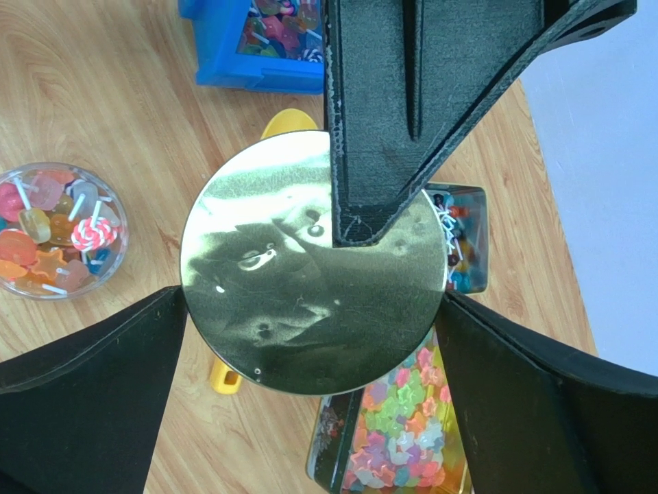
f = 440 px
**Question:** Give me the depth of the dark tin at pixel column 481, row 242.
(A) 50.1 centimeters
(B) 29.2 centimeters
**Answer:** (A) 50.1 centimeters

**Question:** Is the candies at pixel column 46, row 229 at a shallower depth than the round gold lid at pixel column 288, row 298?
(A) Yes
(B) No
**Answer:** (B) No

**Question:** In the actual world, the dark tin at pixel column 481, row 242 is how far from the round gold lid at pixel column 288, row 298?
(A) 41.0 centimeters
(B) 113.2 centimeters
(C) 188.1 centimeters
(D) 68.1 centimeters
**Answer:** (A) 41.0 centimeters

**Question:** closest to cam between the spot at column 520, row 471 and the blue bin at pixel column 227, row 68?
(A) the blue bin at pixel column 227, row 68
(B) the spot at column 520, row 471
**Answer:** (B) the spot at column 520, row 471

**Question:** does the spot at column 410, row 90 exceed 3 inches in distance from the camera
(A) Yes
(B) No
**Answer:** (A) Yes

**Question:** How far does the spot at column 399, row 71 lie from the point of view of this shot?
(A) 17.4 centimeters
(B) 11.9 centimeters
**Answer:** (B) 11.9 centimeters

